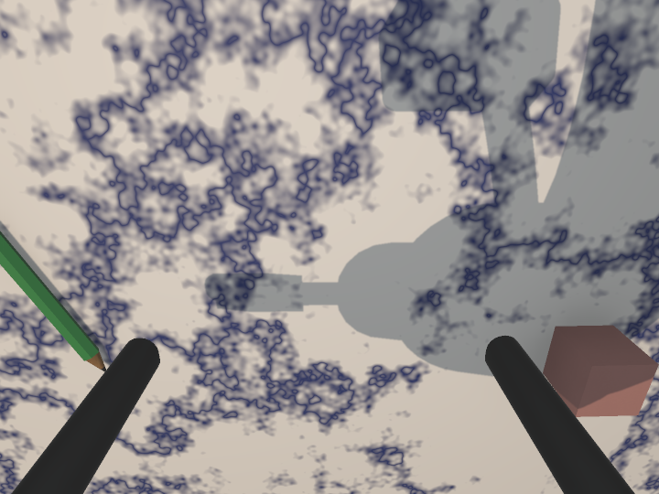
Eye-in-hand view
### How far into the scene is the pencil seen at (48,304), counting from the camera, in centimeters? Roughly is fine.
Maybe 17 cm.

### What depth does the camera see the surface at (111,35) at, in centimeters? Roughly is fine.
13 cm, roughly.

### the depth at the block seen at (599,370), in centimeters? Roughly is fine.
About 16 cm from the camera.

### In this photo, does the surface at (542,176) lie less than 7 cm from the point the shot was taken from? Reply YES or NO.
NO

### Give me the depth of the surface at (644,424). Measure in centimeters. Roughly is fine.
I'd say 22 cm.

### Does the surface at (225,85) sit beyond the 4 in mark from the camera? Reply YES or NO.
YES

